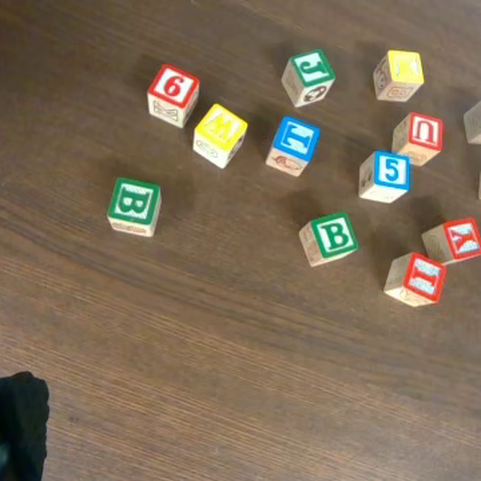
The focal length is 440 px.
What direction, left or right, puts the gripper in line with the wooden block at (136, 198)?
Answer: Left, as far as I can tell.
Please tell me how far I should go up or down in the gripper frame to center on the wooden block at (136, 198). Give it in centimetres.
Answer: Move 3.3cm down.
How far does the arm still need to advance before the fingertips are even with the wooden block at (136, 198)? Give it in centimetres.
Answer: 21.2cm forward.
